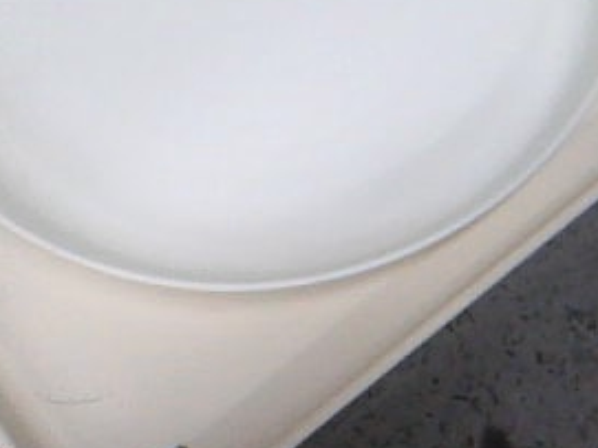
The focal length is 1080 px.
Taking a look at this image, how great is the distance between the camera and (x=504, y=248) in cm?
24.9

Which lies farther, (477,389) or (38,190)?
(38,190)

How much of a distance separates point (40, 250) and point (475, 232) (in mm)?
103

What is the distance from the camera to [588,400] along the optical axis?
23.4 cm

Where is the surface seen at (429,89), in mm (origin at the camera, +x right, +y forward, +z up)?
(32, 263, 32)

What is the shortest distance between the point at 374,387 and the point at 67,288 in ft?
0.250

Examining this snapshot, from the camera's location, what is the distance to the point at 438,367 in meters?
0.241

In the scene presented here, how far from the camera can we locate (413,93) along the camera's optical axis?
0.263 metres

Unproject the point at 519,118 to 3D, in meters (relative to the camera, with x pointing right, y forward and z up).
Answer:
(0.052, 0.255, 0.025)

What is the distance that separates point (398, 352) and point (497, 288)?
0.028 m

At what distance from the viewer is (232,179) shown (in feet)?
0.855

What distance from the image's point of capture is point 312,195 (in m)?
0.257

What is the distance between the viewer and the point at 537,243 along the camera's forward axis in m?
0.246

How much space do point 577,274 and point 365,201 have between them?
0.169 feet

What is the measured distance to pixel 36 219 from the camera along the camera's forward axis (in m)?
0.253

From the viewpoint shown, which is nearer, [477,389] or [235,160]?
[477,389]

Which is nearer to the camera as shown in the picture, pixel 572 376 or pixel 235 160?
pixel 572 376

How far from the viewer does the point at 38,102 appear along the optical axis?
10.80 inches

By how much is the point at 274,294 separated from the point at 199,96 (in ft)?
0.179

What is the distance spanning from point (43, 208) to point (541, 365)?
4.79 inches

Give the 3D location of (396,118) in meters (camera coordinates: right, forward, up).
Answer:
(0.023, 0.262, 0.025)
